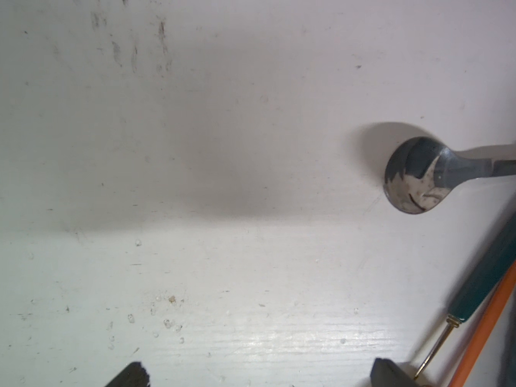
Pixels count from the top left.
Query: Which of the gripper's sides, right or left, faces away from the pink-handled spoon @ (416, 175) from the wrist camera's view?
(a) left
(b) right
Result: a
Query: Mirror this picture across its vertical midline: is the teal-handled spoon @ (492, 263) now right or left of centre?
(a) left
(b) right
Result: a
